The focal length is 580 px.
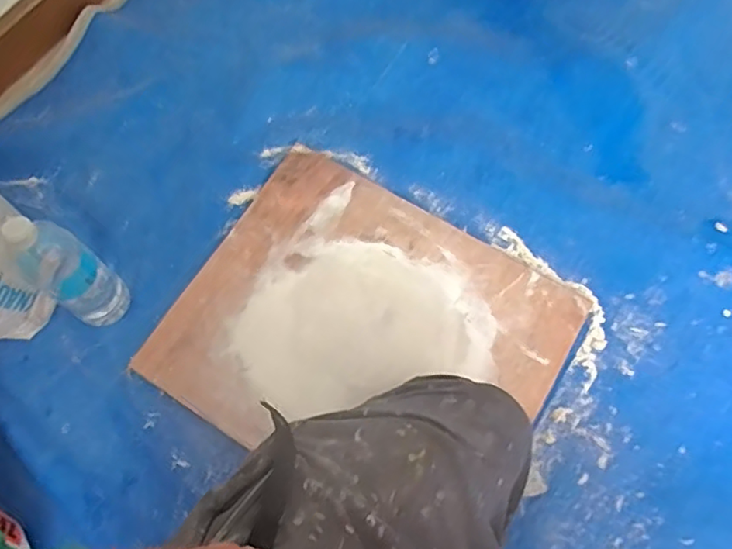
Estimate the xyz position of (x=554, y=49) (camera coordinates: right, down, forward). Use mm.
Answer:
(311, -374, 995)

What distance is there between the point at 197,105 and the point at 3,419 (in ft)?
1.827

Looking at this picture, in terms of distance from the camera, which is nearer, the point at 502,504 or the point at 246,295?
the point at 502,504

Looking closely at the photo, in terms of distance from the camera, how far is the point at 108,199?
87.4 centimetres

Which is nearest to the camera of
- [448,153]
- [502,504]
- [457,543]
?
[457,543]

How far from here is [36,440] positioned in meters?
0.767

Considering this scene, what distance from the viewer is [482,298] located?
33.24 inches

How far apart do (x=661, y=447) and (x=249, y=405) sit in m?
0.552

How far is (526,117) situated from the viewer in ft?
3.120

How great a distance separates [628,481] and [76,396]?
756 mm

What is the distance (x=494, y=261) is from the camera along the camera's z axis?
86.1 centimetres

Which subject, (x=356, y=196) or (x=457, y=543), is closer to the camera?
(x=457, y=543)

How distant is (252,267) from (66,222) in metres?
0.308

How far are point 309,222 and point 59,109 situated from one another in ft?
1.579

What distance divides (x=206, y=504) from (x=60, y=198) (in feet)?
1.964

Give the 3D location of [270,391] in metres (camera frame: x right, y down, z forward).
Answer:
(-0.133, 0.161, 0.798)

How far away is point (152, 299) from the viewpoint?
0.838 m

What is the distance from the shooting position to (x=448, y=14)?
1020mm

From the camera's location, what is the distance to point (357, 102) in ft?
3.128

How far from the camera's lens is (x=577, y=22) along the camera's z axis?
3.317 feet

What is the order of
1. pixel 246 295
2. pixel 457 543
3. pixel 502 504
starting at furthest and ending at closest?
1. pixel 246 295
2. pixel 502 504
3. pixel 457 543

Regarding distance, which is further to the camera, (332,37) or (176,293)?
(332,37)

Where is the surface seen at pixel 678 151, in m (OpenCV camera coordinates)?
(0.488, -0.193, 0.955)
